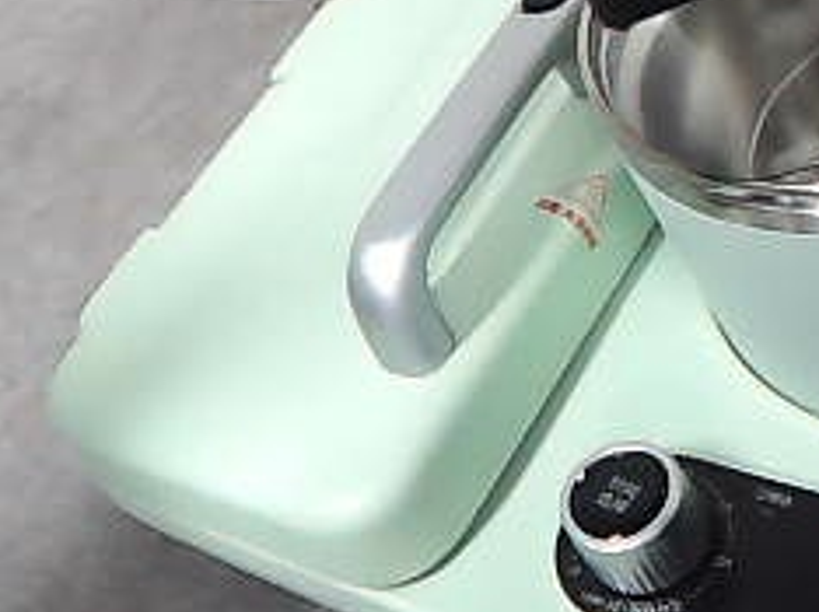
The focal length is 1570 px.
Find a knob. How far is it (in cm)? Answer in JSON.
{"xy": [635, 512], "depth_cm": 39.4}
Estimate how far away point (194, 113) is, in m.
0.785
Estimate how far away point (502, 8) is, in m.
0.550
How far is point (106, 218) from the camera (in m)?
0.759
